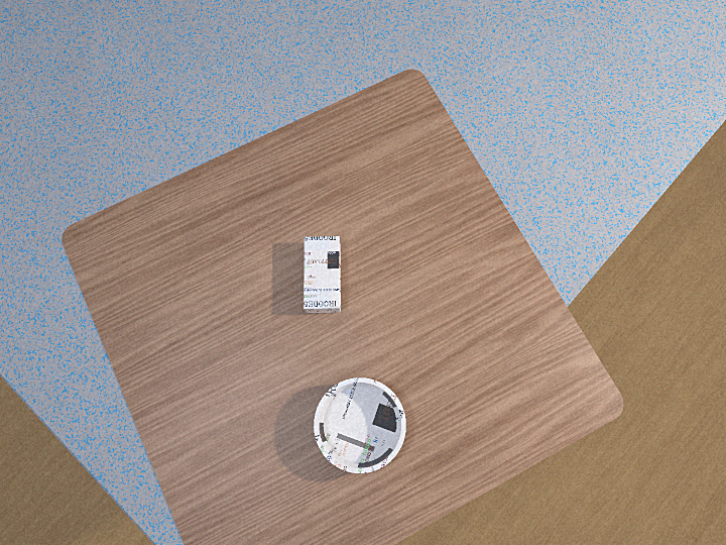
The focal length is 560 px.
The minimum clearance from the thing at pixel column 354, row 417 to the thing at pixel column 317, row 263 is 5.3 cm.
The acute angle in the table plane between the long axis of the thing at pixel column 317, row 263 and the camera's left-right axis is 89°.
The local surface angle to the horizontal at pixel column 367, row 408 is 0°.
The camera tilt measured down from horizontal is 76°.
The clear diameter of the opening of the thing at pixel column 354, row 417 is 5.9 cm.
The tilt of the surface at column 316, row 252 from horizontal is 0°.
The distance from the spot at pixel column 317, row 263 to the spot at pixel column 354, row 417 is 11.9 cm.
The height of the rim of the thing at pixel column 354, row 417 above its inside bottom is 1.9 cm.
